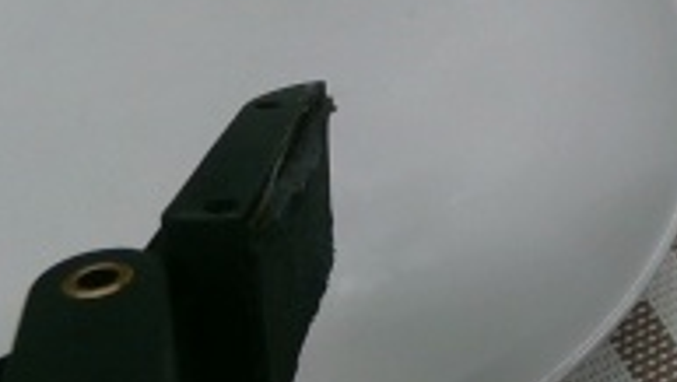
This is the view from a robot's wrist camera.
(1) What depth does the camera see the spot at (619, 380) at (centimeters)?
Solution: 14.4 cm
(2) How far off is the spot at (299, 226) from whoever took this picture (centimeters)?
Solution: 8.8 cm
(3) Which one is less deep in the scene, the spot at (647, 166) or the spot at (391, 22)?
Solution: the spot at (647, 166)
(4) Give the range difference of the spot at (142, 155) relative to the spot at (275, 191). (Unit: centimeters)
Solution: 9.6 cm
(5) If I drew a straight line from the spot at (275, 191) to the spot at (647, 166), how long would it be (centimeters)?
Solution: 9.8 cm
(6) Guess how far the spot at (527, 264) is from the lens. (Unit: centimeters)
Solution: 15.0 cm
(7) Compute the norm of the vector from the spot at (619, 380) to the spot at (142, 155). (Unit: centimeters)
Solution: 11.2 cm
